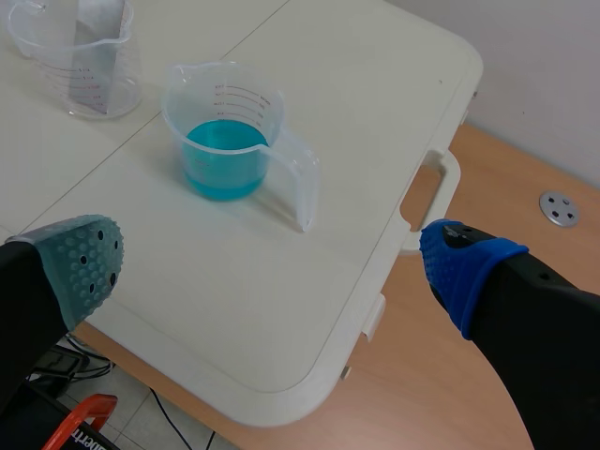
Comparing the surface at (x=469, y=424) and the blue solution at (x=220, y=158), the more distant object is the surface at (x=469, y=424).
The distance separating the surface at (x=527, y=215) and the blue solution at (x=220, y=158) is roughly 25.6 inches.
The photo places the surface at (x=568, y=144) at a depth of 28.3 inches.
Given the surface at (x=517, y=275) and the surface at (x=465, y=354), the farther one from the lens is the surface at (x=465, y=354).
